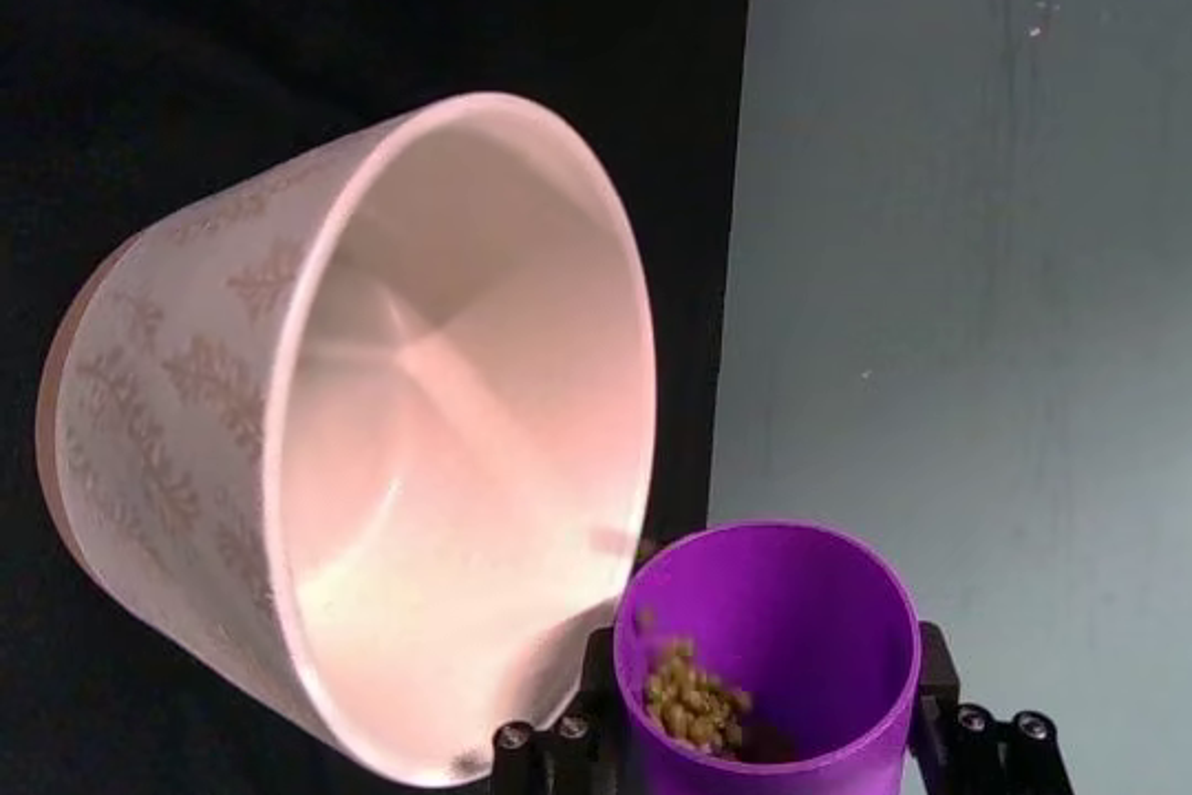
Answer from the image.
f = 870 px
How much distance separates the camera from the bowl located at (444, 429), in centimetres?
Around 24 cm

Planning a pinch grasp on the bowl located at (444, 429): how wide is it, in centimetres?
Around 13 cm

